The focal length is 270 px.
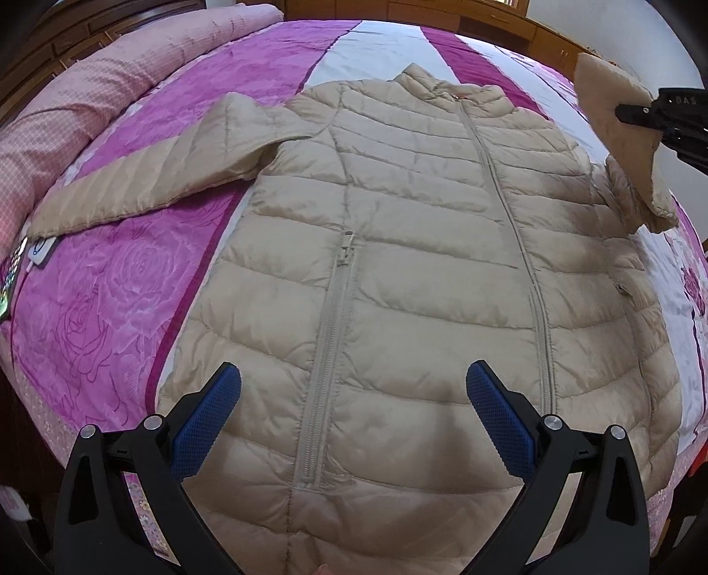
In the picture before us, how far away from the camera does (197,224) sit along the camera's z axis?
0.204m

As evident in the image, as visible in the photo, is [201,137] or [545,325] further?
[201,137]

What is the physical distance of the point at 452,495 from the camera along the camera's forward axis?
3.93 inches

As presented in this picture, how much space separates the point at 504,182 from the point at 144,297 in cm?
33.4

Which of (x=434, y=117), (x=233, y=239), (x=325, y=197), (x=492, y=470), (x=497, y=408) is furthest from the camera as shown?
(x=434, y=117)

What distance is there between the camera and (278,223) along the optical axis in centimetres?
18.3

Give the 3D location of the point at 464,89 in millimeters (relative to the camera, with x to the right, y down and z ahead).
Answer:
(178, -315, 318)

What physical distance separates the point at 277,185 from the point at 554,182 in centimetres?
29.4

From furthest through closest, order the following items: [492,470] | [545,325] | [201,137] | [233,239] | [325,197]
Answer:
1. [201,137]
2. [325,197]
3. [233,239]
4. [545,325]
5. [492,470]

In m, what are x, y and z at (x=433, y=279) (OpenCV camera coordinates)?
(0.050, -0.006, 0.162)

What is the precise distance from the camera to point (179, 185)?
0.670ft

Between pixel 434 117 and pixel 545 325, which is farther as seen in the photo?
pixel 434 117

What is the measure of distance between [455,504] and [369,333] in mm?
104

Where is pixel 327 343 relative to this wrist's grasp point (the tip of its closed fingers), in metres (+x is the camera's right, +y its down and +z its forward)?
(-0.013, -0.006, 0.012)

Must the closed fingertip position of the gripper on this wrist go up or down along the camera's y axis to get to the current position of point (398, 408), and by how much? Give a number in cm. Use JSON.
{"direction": "down", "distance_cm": 2.4}

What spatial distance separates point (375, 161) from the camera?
0.733 ft

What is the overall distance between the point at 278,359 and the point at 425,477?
0.316ft

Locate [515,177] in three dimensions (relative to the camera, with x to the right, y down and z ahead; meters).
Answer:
(0.170, -0.117, 0.229)

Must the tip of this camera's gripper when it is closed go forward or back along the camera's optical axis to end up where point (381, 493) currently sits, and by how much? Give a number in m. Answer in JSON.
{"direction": "back", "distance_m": 0.025}

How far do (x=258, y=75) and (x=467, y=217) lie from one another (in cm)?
48.8

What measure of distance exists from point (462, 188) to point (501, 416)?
19.4 cm

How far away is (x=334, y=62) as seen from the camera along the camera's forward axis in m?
0.411

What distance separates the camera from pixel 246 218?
0.187 m

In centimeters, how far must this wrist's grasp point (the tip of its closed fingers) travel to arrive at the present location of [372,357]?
1.3

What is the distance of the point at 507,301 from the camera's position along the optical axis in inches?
6.03

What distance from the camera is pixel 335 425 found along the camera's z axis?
0.404 feet

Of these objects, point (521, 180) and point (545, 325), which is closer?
point (545, 325)
